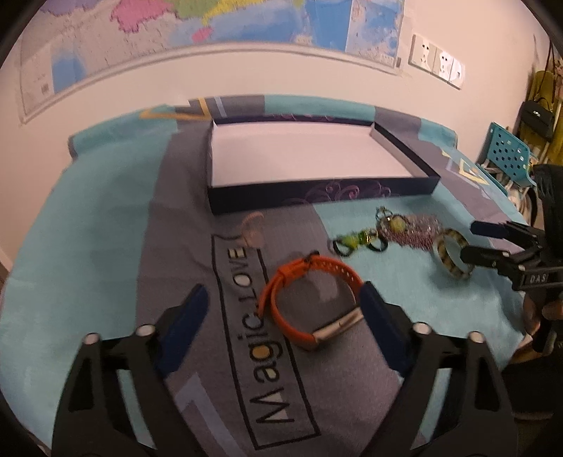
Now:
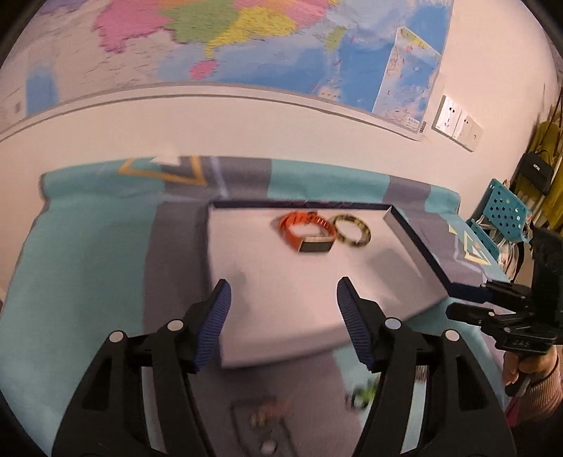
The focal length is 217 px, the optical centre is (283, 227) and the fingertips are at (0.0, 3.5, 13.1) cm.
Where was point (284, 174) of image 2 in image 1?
[276, 104]
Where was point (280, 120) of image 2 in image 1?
[268, 64]
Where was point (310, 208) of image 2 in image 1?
[298, 121]
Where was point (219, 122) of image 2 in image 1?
[219, 71]
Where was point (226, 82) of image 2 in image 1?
[221, 41]
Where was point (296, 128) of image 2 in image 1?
[281, 69]
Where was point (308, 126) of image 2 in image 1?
[291, 67]
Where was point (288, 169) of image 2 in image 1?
[279, 101]
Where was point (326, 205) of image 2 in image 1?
[311, 118]
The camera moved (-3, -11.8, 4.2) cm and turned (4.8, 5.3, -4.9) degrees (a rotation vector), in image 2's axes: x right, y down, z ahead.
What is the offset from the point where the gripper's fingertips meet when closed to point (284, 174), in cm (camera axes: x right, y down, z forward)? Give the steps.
Same point in image 1: (276, 104)
Lens distortion: too large to triangulate
Estimated depth ~ 33.6 cm
Right of the camera ~ 0.2 cm
Down from the camera ~ -8.4 cm
Offset = (right, down, depth) - fingertips = (0.2, -8.4, 33.6) - (0.0, 3.5, 13.1) = (0.2, -11.9, 20.5) cm
Between the fingers? no
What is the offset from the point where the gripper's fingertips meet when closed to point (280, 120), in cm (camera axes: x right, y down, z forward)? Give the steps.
Same point in image 1: (268, 64)
Lens distortion: too large to triangulate
Estimated depth ~ 29.5 cm
Right of the camera ~ -0.4 cm
Down from the camera ~ -15.9 cm
Offset = (right, down, depth) - fingertips = (-0.4, -15.9, 29.5) - (0.0, 3.5, 13.1) = (-0.4, -19.4, 16.4) cm
Between the fingers? no
